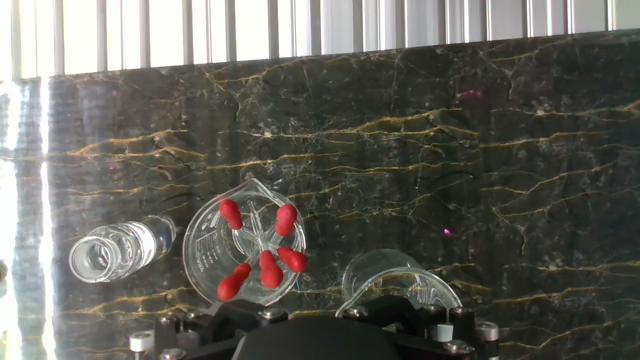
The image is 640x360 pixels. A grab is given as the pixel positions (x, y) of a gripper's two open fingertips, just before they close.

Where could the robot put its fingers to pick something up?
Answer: [[98, 213], [127, 290]]

